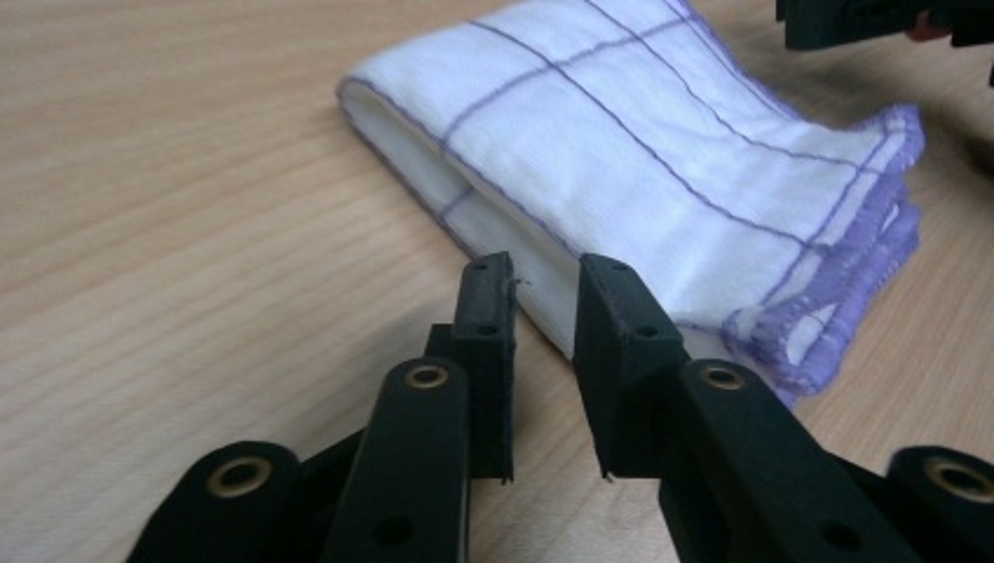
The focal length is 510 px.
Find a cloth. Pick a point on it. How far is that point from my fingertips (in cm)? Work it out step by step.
Where the fingertips would meet: at (540, 315), depth ≈ 11.4 cm
Cloth: at (575, 127), depth ≈ 13.3 cm
Forward = object depth - fingertip depth = 13.3 - 11.4 = 1.9 cm
Right of the fingertips ≈ 1.1 cm
Down from the fingertips ≈ -4.8 cm
Distance = √(forward² + right² + down²) = √(1.9² + 1.1² + (-4.8)²) = 5.3 cm
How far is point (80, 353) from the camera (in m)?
0.10
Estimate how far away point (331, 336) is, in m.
0.12
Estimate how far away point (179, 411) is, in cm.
10.0
